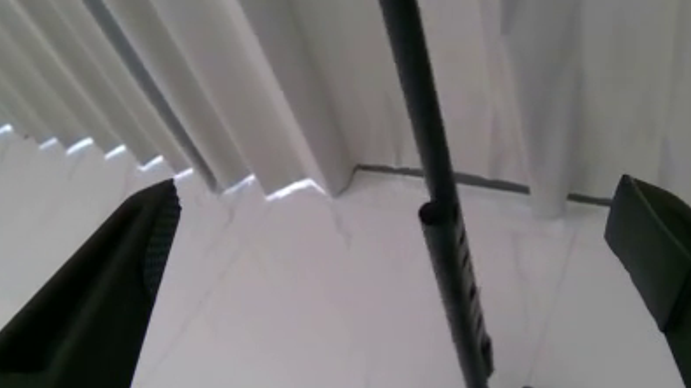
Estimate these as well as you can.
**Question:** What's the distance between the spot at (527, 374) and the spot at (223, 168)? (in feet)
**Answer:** Roughly 3.2 ft.

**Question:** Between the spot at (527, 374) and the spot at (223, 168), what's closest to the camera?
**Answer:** The nearer one is the spot at (527, 374).

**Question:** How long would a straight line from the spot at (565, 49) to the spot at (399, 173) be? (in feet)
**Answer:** About 1.9 ft.

